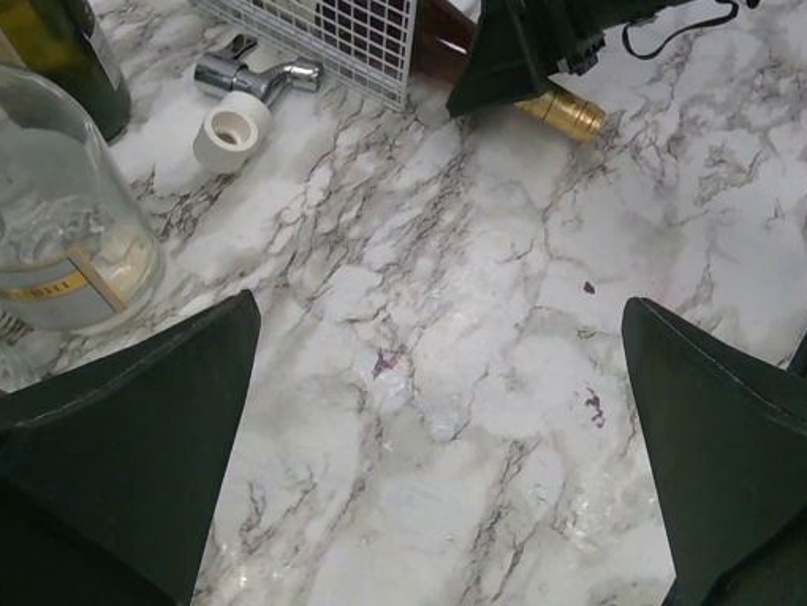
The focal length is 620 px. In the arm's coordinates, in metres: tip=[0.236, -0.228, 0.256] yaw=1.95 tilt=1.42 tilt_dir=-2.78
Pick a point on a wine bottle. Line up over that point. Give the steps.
Wine bottle: at (24, 13)
Where the gripper would land: (398, 483)
Gap right in the image ≈ -0.217 m
Gap up in the image ≈ 0.209 m
Image right, in the arm's axes = (cos(yaw), sin(yaw)) = (cos(1.95), sin(1.95)) = (-0.370, 0.929)
Image up, in the arm's axes = (-sin(yaw), cos(yaw)) = (-0.929, -0.370)
Move = gap right · image right + gap up · image up = -0.217 · (-0.370, 0.929) + 0.209 · (-0.929, -0.370) = (-0.114, -0.279) m
Goal = tip + move = (0.236, -0.228) + (-0.114, -0.279) = (0.122, -0.507) m
Distance to move = √((-0.114)² + (-0.279)²) = 0.301 m
Lined up before the move (within 0.02 m)? 0.301 ≥ 0.02, so no
